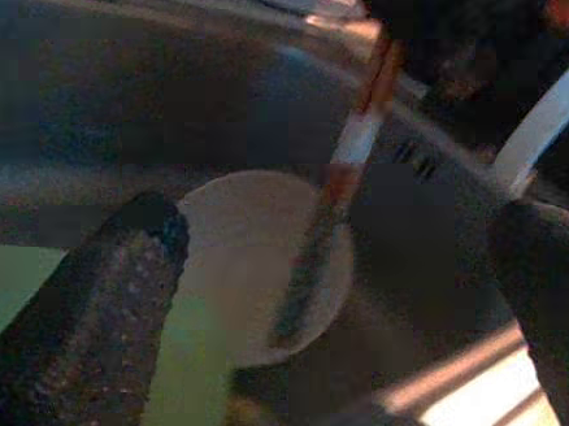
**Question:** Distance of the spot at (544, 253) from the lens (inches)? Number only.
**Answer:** 3.3

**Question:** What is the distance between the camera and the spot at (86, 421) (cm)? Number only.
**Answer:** 6.4

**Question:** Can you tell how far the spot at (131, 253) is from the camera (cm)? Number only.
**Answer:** 7.7

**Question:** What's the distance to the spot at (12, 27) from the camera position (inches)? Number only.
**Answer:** 14.8

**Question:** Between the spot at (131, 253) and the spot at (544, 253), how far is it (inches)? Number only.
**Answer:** 2.5

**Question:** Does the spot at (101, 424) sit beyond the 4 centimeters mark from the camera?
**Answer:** yes

